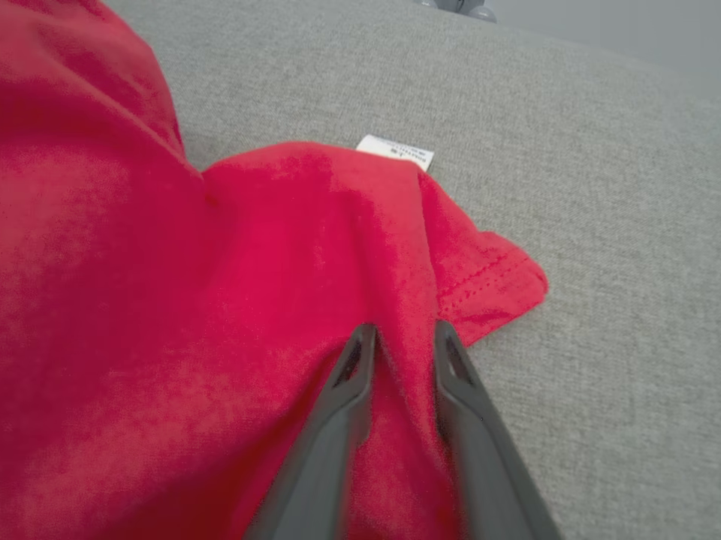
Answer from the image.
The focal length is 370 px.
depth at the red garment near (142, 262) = 9.7 cm
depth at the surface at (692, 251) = 12.6 cm
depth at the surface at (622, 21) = 38.6 cm
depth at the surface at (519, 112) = 16.1 cm
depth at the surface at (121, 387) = 8.8 cm
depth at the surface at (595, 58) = 19.9 cm
